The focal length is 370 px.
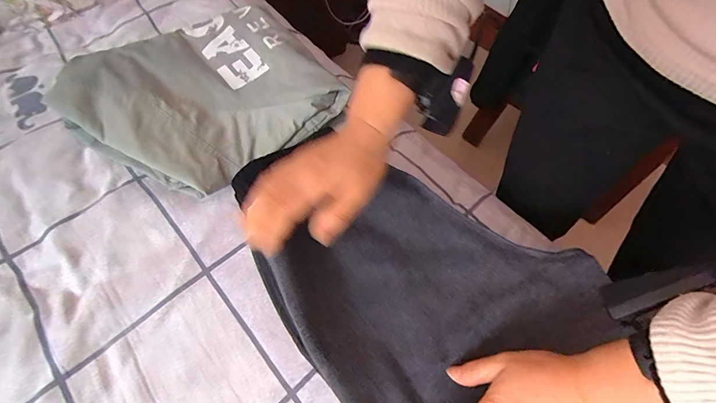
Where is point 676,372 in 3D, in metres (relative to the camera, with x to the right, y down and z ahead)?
(0.183, 0.098, 0.208)

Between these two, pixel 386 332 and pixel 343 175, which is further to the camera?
pixel 386 332

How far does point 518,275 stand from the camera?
1.303 ft

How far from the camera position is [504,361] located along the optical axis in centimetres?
31.2

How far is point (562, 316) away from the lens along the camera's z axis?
0.376 m

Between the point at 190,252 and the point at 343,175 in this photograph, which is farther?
the point at 190,252

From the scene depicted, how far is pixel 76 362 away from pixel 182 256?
12.4cm

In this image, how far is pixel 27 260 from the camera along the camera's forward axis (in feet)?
1.304

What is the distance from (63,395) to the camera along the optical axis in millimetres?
331

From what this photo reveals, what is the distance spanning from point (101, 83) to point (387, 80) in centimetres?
36.6

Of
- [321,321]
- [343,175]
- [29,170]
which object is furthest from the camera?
[29,170]

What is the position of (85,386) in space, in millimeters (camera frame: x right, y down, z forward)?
(-242, 165, 336)

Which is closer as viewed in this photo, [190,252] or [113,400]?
[113,400]

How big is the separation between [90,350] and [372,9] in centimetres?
40.6

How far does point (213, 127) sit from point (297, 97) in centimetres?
11.5

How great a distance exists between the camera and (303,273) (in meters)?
0.365

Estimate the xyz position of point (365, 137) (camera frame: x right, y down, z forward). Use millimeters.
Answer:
(7, -55, 315)

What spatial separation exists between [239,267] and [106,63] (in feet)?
1.074

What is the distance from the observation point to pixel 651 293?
0.259 meters

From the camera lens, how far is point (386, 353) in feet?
1.142

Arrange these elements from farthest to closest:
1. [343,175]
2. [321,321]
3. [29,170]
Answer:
[29,170] > [321,321] > [343,175]

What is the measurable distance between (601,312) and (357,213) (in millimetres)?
270

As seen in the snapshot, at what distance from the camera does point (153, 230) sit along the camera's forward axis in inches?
16.52
